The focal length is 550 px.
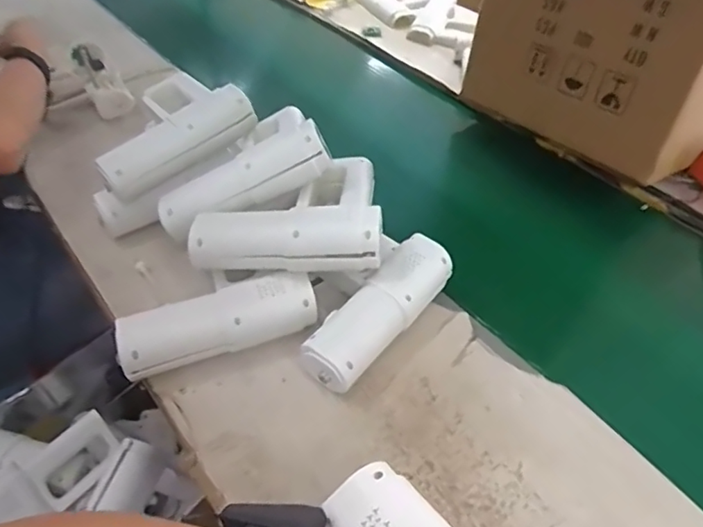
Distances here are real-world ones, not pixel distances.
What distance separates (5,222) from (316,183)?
58.9cm

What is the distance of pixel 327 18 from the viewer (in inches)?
57.46

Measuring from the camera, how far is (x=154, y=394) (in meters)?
0.58

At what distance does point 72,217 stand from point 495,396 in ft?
2.05

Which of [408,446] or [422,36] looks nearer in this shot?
[408,446]

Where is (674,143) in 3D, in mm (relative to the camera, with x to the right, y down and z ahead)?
(453, -168, 781)

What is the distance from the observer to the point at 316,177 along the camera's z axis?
66.8 centimetres

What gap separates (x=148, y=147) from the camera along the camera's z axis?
69.4 cm

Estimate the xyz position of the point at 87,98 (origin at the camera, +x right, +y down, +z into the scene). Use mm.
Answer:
(-475, -296, 992)

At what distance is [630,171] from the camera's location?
829 mm

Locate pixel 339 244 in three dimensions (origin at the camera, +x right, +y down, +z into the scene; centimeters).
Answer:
(-1.4, -2.0, 59.3)

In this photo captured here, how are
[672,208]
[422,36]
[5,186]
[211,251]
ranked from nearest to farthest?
[211,251] → [672,208] → [5,186] → [422,36]

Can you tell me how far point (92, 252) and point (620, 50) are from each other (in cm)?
75.5

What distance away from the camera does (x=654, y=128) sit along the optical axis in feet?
2.54

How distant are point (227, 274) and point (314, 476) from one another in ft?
0.81

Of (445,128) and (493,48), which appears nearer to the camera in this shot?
(493,48)

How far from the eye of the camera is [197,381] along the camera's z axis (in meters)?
0.59

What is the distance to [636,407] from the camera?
1.05 metres

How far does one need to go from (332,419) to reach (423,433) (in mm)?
92

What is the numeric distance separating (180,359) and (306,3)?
1.16 meters

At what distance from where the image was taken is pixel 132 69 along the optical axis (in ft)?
3.76

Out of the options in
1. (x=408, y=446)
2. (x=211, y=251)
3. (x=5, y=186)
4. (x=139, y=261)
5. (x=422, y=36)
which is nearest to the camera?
(x=408, y=446)

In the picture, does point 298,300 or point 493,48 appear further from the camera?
point 493,48
